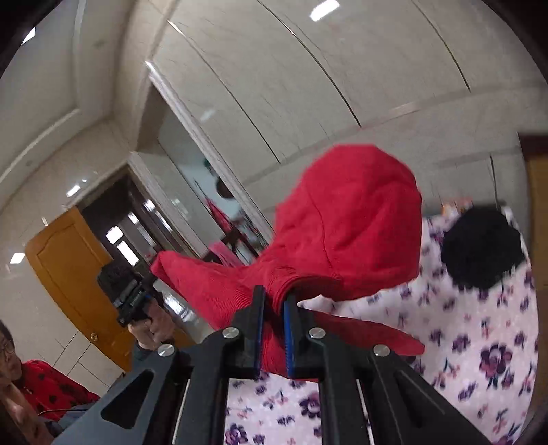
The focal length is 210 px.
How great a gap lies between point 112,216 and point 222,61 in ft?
12.72

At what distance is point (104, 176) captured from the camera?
1622mm

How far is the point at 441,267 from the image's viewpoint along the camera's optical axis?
40.0 cm

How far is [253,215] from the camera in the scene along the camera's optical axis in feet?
4.02

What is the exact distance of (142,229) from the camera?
383.2 cm

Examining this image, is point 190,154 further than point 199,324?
No

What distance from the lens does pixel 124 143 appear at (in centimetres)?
175.7

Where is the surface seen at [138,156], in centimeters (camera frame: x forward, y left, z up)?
(180.0, 144.4, 87.3)

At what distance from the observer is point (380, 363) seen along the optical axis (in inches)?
2.48

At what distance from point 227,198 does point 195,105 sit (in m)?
1.70

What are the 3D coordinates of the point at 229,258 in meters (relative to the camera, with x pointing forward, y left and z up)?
(1.297, 0.270, -0.130)

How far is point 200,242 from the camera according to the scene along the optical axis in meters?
2.22

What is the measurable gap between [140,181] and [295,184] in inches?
73.08

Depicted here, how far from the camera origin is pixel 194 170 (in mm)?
2321

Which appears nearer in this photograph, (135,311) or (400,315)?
(135,311)

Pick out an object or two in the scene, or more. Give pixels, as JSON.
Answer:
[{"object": "red garment", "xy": [349, 226]}, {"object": "orange door", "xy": [69, 274]}, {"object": "black garment", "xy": [483, 246]}]

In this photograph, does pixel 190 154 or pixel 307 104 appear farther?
pixel 190 154

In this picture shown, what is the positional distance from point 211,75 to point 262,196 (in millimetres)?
698
